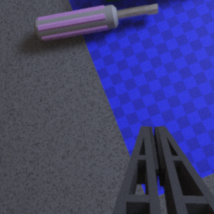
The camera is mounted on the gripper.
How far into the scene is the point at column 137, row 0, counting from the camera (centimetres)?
22.1
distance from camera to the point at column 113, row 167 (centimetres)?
20.5
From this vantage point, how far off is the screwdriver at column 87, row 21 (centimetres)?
20.5
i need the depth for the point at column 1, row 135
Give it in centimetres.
22.7
